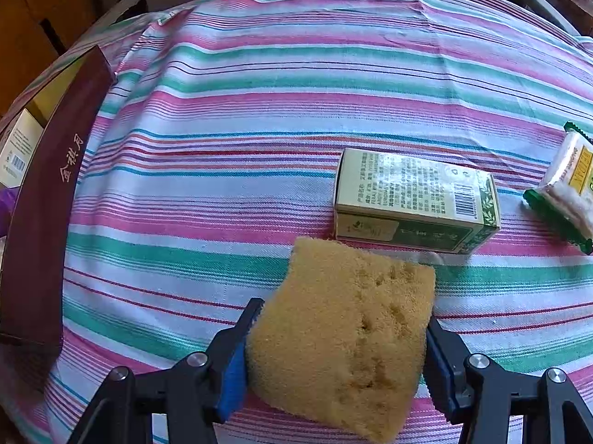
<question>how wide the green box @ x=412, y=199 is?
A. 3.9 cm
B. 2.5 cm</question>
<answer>A.</answer>
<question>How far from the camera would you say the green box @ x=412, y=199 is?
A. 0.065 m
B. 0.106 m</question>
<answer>B.</answer>
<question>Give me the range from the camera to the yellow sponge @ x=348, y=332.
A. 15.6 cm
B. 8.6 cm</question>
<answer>B.</answer>
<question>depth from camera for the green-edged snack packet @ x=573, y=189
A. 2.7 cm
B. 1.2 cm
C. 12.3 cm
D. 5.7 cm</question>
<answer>C.</answer>
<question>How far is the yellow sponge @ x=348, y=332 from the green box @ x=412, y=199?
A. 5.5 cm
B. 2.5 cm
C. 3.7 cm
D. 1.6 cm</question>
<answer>A.</answer>
